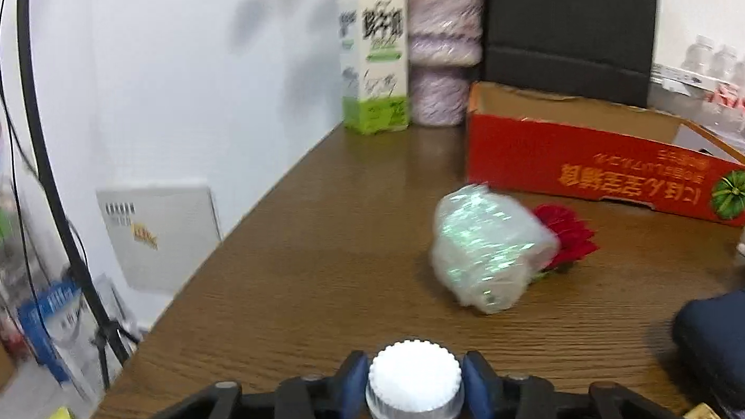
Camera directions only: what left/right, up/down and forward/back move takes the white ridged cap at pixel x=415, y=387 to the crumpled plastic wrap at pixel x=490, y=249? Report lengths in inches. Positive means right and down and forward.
[1.4, -2.0, 2.3]
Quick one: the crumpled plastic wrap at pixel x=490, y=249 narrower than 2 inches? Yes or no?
no
